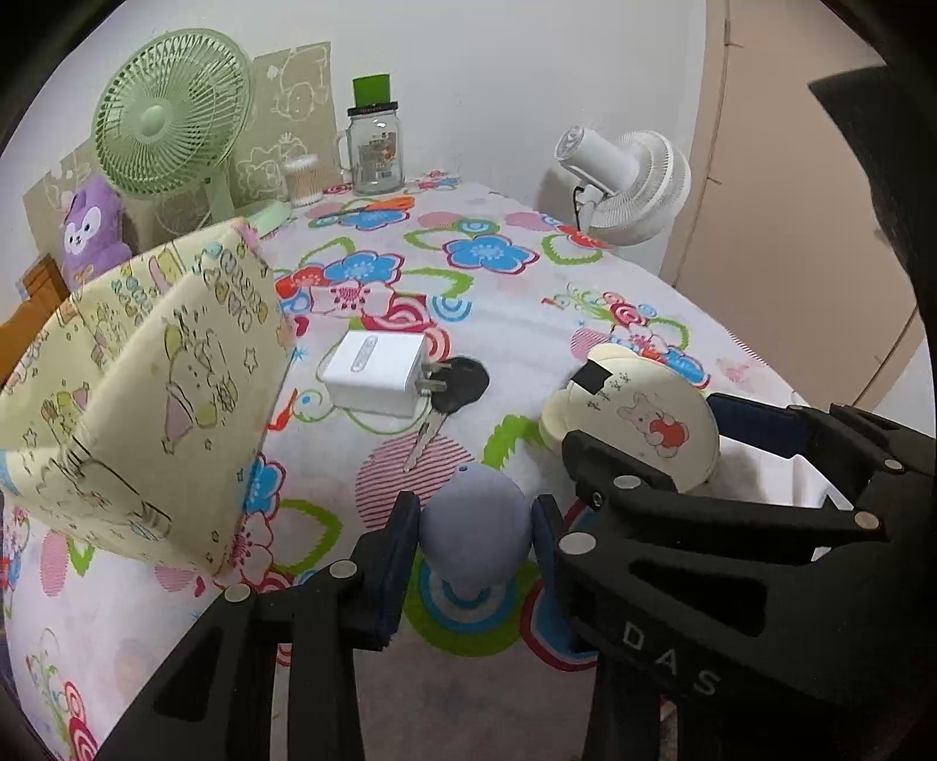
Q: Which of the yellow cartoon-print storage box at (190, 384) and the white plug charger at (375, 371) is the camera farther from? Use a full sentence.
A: As for the yellow cartoon-print storage box at (190, 384) and the white plug charger at (375, 371), the farther away is the white plug charger.
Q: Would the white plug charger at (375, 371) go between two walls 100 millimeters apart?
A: Yes.
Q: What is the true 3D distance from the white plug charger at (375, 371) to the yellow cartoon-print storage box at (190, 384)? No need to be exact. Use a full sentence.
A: The estimated distance from the yellow cartoon-print storage box at (190, 384) to the white plug charger at (375, 371) is 9 centimeters.
